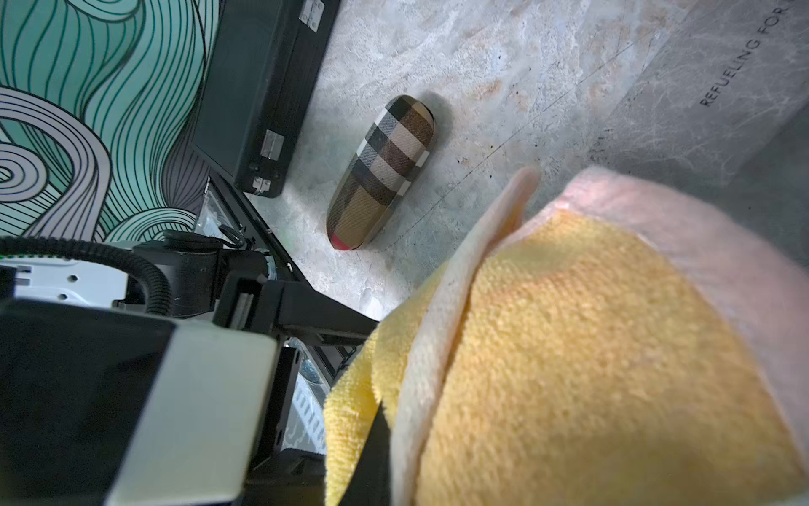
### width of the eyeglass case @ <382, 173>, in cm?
6.3 centimeters

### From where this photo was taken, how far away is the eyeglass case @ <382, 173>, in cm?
26.9 centimeters

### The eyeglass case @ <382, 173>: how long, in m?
0.159 meters

